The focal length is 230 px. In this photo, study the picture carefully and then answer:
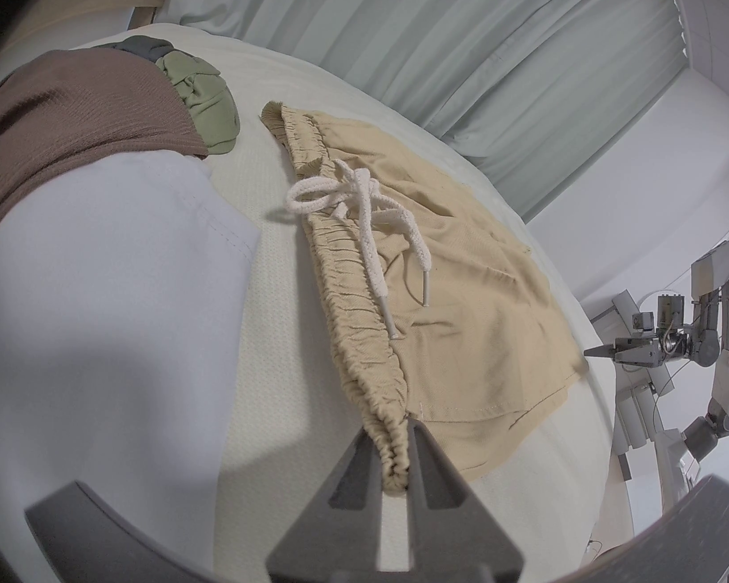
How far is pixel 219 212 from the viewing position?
0.094 metres

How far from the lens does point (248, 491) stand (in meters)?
0.056

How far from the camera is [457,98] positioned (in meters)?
0.927

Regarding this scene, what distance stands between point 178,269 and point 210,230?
1.00 inches

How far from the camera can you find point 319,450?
0.075 meters

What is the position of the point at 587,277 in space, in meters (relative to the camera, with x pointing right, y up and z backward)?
(1.912, 0.146, -1.447)

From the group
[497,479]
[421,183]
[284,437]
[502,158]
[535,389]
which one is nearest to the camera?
[284,437]

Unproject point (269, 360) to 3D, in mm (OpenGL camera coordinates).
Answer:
(-39, -27, -88)

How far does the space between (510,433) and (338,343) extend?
0.137 m

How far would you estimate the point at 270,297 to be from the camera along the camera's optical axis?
0.346 feet

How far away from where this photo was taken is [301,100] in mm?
293

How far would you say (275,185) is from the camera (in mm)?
152

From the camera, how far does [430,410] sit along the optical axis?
10.2 cm

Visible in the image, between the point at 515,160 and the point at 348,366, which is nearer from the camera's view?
the point at 348,366

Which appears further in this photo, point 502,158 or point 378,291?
point 502,158

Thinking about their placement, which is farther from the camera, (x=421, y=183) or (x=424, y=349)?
(x=421, y=183)

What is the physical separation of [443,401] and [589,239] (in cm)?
228.9

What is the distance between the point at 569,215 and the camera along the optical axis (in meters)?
1.491

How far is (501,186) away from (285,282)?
6.325ft

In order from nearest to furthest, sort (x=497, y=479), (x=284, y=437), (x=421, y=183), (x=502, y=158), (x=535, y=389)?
(x=284, y=437) < (x=497, y=479) < (x=535, y=389) < (x=421, y=183) < (x=502, y=158)

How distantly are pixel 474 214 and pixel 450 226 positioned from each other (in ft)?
0.357

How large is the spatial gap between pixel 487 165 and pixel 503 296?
5.158 ft

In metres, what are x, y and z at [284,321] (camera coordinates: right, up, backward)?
(-0.036, -0.013, -0.101)
